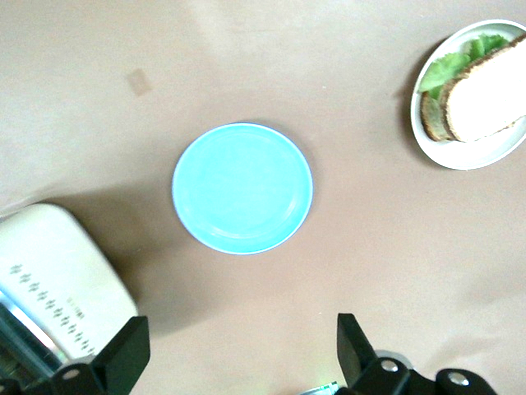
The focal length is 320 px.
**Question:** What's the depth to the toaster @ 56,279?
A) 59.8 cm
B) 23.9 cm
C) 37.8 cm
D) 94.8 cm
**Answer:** C

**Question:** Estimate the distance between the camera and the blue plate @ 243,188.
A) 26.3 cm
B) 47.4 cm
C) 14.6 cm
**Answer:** B

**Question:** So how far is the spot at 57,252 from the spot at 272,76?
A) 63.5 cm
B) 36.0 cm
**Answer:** B

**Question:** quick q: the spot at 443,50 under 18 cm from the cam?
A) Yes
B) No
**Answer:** B

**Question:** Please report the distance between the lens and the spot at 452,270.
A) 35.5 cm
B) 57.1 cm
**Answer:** B

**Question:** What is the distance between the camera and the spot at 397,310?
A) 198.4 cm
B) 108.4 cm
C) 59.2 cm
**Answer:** C

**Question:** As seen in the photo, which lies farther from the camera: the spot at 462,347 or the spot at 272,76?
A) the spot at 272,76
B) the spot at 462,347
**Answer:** B

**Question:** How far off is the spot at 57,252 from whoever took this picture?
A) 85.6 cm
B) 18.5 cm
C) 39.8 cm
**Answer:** C

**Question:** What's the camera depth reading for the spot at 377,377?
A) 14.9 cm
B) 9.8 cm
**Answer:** B

